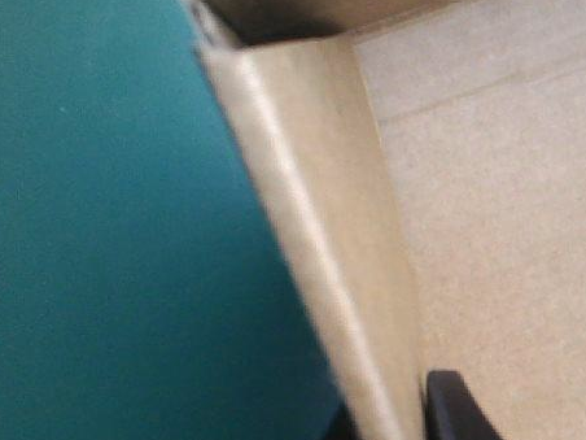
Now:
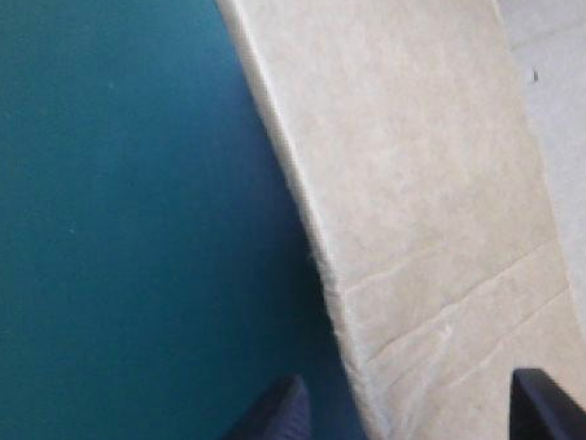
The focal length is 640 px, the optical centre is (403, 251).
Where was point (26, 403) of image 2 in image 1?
out of view
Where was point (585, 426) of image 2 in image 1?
on the gripper
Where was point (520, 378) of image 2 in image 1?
on the gripper
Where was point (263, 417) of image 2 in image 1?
on the gripper
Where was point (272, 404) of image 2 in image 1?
on the gripper
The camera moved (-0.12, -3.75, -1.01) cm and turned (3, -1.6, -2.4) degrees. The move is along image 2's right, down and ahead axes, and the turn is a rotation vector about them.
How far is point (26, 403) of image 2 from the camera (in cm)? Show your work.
Match in image 1: out of view, so can't triangulate
Depth ~ 23.9 cm
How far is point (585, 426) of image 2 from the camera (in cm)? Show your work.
Match in image 1: it moves with the camera, so can't triangulate
Depth ~ 9.3 cm
